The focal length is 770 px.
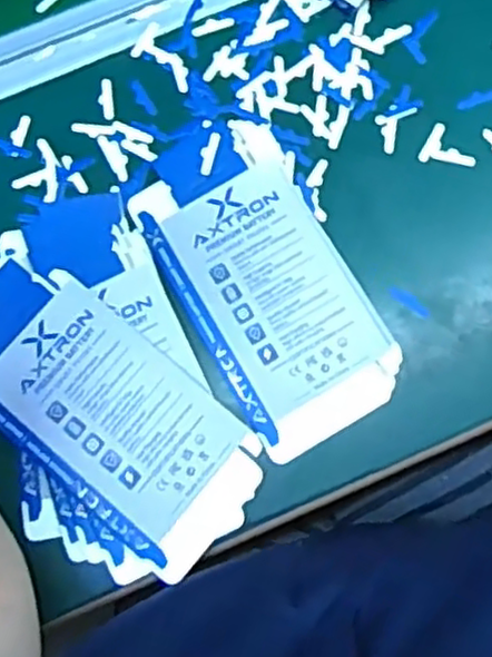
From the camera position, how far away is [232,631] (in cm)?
33.5

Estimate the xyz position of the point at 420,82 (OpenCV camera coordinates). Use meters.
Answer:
(0.107, -0.151, 0.464)

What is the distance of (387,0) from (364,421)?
0.261 metres

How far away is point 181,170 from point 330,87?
105 mm

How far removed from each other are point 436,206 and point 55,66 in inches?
9.98

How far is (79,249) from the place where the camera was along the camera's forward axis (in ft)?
1.474

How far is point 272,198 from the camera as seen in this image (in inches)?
17.70

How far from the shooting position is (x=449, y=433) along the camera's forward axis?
43.6 cm

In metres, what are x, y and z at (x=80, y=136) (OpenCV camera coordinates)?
(-0.101, -0.117, 0.467)

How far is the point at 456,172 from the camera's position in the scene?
0.457m

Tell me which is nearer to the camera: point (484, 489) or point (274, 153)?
point (274, 153)

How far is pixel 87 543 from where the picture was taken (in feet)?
1.409

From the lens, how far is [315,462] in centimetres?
43.3

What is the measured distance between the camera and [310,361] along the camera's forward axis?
436mm

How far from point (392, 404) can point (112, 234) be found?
7.40 inches

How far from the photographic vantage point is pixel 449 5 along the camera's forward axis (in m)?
0.468

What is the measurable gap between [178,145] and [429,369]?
0.651 feet

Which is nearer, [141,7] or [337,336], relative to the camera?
[337,336]

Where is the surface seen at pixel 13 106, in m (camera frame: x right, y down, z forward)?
(-0.145, -0.138, 0.476)

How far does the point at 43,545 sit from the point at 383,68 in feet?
1.122

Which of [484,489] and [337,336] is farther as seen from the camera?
[484,489]
